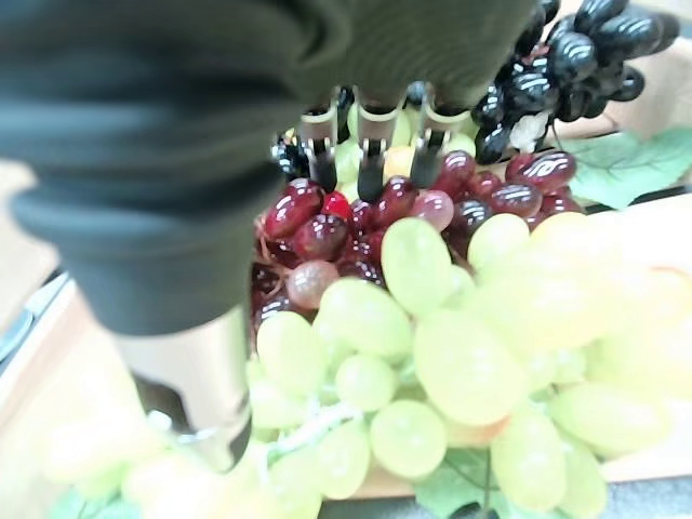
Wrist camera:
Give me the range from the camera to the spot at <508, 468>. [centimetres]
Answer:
Approx. 10 cm
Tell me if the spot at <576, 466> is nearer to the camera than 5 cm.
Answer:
No
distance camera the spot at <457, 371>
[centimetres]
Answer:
Approx. 9 cm
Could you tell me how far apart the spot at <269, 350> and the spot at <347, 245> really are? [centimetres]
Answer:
Approx. 7 cm
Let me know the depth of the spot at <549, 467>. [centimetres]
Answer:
Approx. 10 cm
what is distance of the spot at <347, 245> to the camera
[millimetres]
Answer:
Approx. 164 mm
